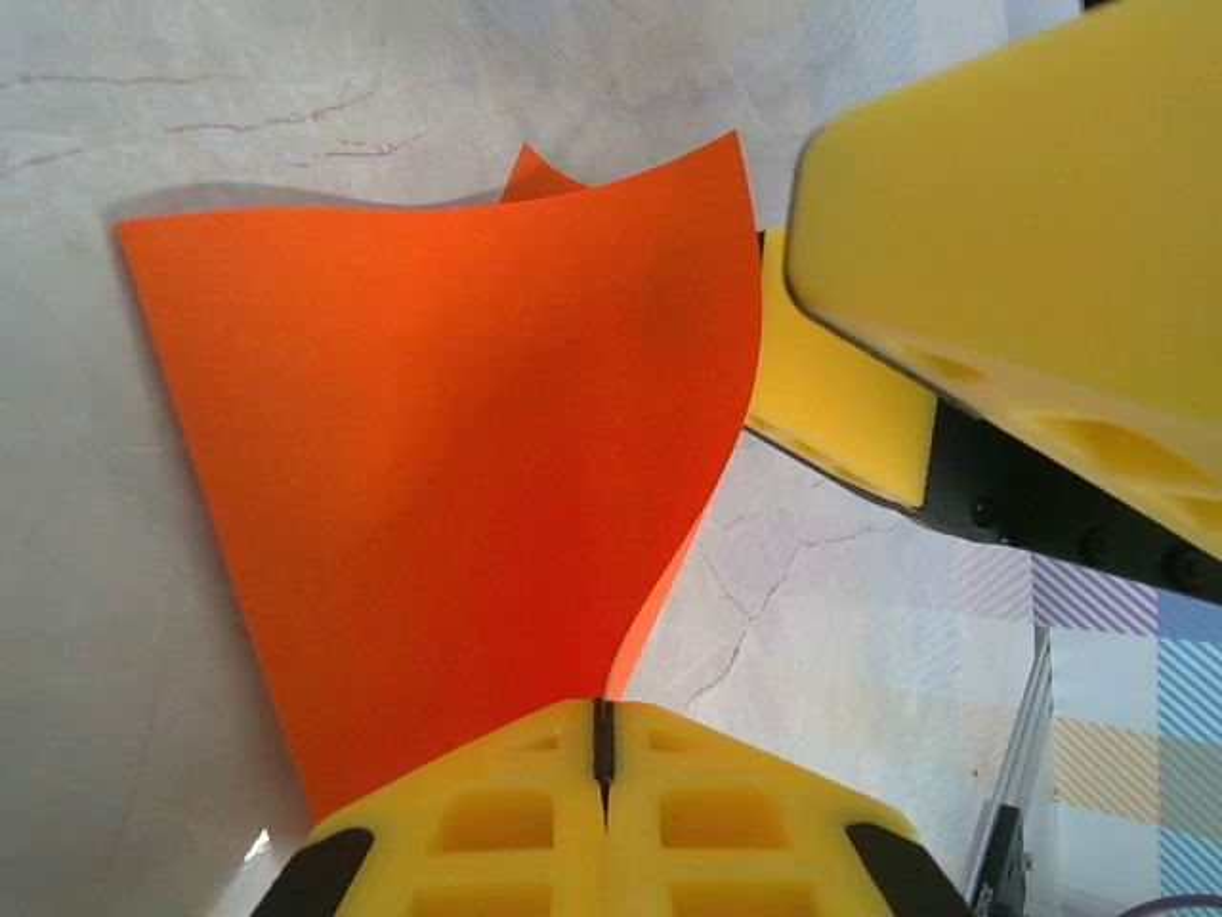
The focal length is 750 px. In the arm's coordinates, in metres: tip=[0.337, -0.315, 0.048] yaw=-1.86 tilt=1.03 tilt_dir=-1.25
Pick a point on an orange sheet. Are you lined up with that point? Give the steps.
Orange sheet: at (461, 421)
Going straight down, the gripper lands at: (518, 725)
Gap right in the picture: about -0.006 m
Gap up in the picture: about 0.042 m
Picture right, in the arm's axes = (cos(yaw), sin(yaw)) = (cos(-1.86), sin(-1.86)) = (-0.285, -0.958)
Picture up, in the arm's axes = (-sin(yaw), cos(yaw)) = (0.958, -0.285)
Move = gap right * picture right + gap up * picture up = -0.006 * (-0.285, -0.958) + 0.042 * (0.958, -0.285) = (0.042, -0.006) m
New position = tip + move = (0.337, -0.315) + (0.042, -0.006) = (0.379, -0.321) m
Length of the move = sqrt(0.042^2 + (-0.006)^2) = 0.042 m
Lined up (within 0.02 m)? 0.042 >= 0.02, so no
